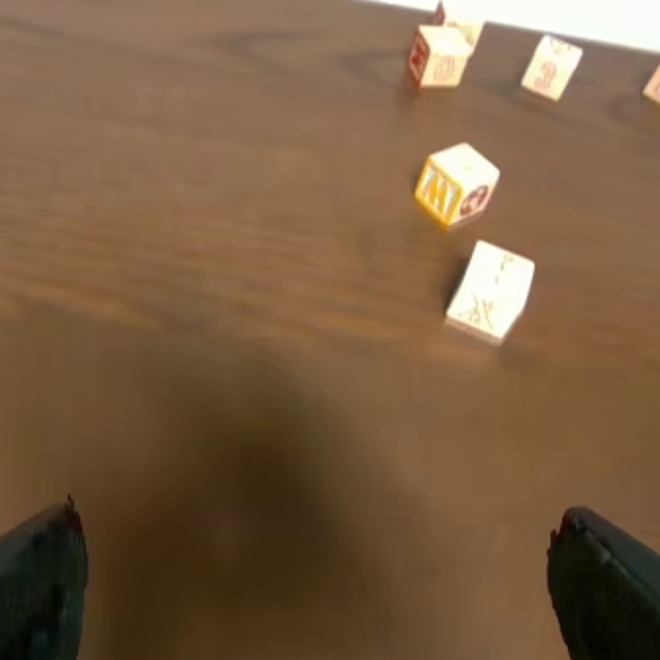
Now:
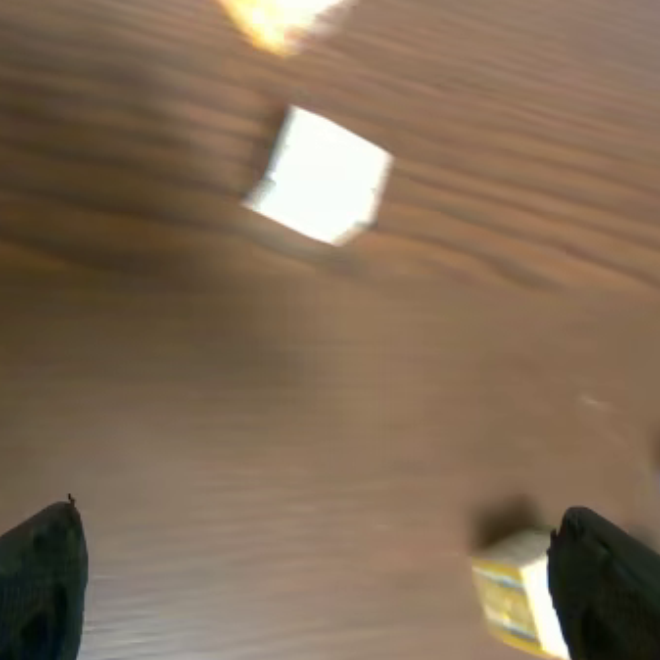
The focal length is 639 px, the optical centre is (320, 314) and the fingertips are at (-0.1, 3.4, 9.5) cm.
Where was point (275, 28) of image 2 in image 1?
[453, 209]
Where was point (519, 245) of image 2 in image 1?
out of view
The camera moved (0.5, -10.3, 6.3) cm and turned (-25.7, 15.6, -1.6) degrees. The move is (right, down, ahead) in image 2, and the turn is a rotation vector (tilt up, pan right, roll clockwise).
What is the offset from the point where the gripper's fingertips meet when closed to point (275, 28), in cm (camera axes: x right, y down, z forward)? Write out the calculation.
Same point in image 1: (453, 209)
Lens distortion: small
Without the rotation = (453, 209) rotated by (25.7, -15.6, 1.6) degrees = (291, -127)
Parallax in y = -127 − 28 = -155 px
Pixels from centre = -127 − 314 = -441 px
Depth = (focal length × move down − pixels from centre × move ahead) / parallax = (639 × (-10.3) − (-441) × 6.3) / (-155) = (-6581.7 − (-2778.3)) / (-155) = -3803.4 / (-155) = 24.5 cm
Right of the camera = (x − centre x) × depth / focal length = (275 − 320) × 24.5 / 639 = -1.7 cm
Down from the camera = (y − centre y) × depth / focal length = (28 − 314) × 24.5 / 639 = -11.0 cm
From the fingertips = (right, down, depth) − fingertips = (-1.7, -11.0, 24.5) − (-0.1, 3.4, 9.5) = (-1.6, -14.4, 15.0) cm
Would closing now pinch that exact spot? no
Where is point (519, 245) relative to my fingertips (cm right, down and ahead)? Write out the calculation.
Same point in image 1: out of view, so can't triangulate
Estimated depth ≈ 29.0 cm
Right of the camera = (x − centre x) × depth / focal length = (519 − 320) × 29.0 / 639 = 9.0 cm
Down from the camera = (y − centre y) × depth / focal length = (245 − 314) × 29.0 / 639 = -3.1 cm
From the fingertips = (right, down, depth) − fingertips = (9.0, -3.1, 29.0) − (-0.1, 3.4, 9.5) = (9.1, -6.5, 19.5) cm
Would closing now pinch that exact spot? no
